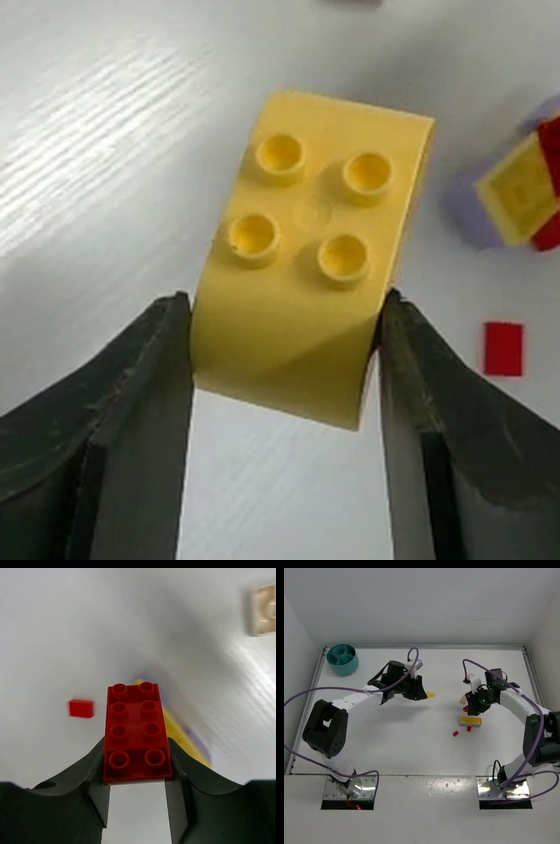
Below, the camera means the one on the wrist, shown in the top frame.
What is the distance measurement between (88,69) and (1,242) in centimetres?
6.9

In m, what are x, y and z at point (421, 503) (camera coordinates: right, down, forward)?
(0.014, 0.022, 0.085)

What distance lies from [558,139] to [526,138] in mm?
61

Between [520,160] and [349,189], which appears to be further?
[520,160]

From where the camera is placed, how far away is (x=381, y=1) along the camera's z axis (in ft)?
1.183

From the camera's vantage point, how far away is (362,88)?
35.3 cm

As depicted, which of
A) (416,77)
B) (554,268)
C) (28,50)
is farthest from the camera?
(554,268)

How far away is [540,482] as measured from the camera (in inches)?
2.78

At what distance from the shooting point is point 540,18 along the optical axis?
40.7 cm

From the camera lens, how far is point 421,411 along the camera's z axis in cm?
9.3

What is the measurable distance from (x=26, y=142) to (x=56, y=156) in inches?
0.43

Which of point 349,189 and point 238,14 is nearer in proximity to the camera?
point 349,189

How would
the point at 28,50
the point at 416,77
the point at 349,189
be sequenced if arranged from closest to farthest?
the point at 349,189
the point at 28,50
the point at 416,77

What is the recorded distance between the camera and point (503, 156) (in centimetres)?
36.6

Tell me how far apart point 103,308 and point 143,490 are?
196 millimetres

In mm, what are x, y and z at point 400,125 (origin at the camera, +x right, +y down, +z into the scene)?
(21, -27, 144)

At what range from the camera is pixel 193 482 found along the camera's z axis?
30.6cm

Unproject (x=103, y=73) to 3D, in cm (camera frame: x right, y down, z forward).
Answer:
(-6.3, -7.4, 29.9)

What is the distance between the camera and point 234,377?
14.5 cm

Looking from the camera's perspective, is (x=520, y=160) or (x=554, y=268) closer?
(x=520, y=160)

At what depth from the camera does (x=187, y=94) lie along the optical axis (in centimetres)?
31.4

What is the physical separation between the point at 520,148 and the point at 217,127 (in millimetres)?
134

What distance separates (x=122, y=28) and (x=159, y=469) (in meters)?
0.226
